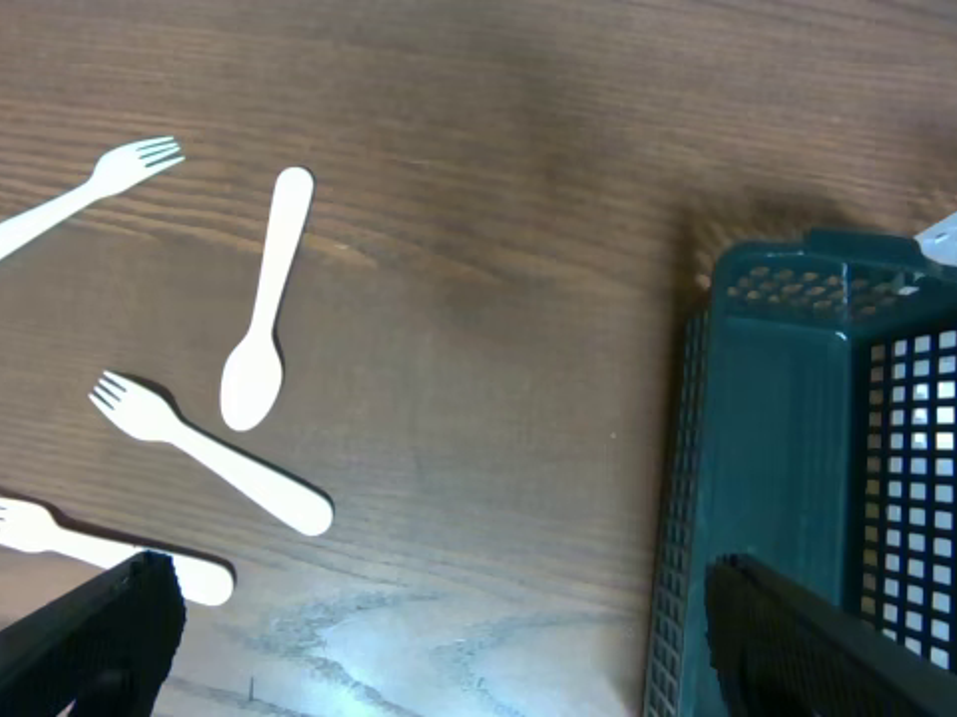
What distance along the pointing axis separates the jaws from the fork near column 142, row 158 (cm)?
34.1 centimetres
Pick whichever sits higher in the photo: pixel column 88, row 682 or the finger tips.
The finger tips
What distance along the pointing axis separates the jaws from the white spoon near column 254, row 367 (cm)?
26.7 centimetres
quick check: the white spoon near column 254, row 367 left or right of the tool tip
Left
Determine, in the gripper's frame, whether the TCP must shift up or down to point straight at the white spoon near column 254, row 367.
Down
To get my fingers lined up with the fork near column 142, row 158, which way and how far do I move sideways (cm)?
Left: 18.0 centimetres
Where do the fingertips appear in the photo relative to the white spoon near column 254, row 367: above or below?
Below
